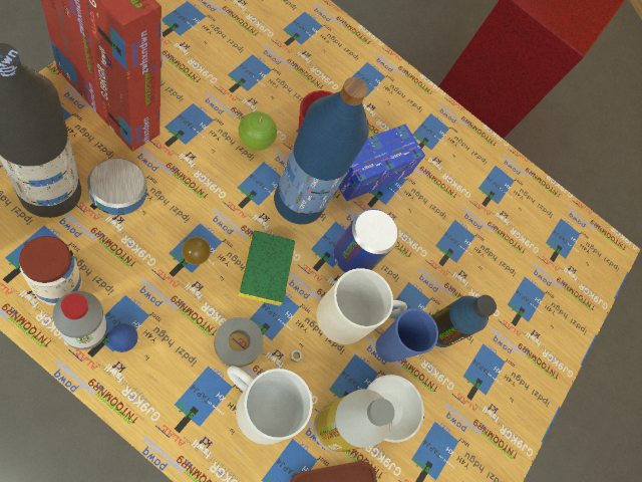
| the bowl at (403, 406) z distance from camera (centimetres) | 88.9 |
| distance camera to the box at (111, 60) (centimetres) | 77.4 |
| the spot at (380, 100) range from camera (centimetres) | 111.1 |
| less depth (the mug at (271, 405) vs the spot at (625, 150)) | mug at (271, 405) |
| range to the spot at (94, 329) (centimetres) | 74.9 |
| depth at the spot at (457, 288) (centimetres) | 99.8 |
